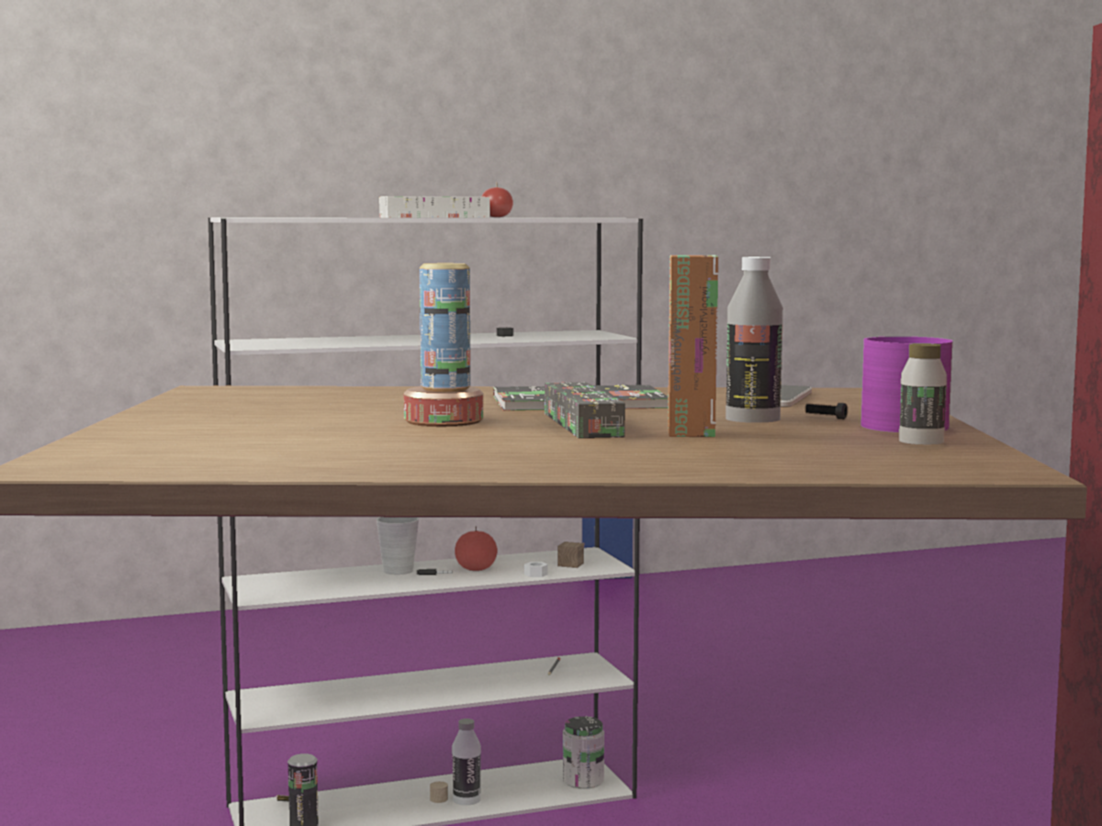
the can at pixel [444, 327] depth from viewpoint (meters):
1.5
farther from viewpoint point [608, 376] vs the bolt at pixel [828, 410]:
point [608, 376]
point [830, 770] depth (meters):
2.9
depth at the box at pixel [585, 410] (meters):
1.4
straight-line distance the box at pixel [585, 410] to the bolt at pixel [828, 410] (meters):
0.3
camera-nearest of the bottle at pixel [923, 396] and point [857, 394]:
bottle at pixel [923, 396]
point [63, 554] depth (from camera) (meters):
3.9
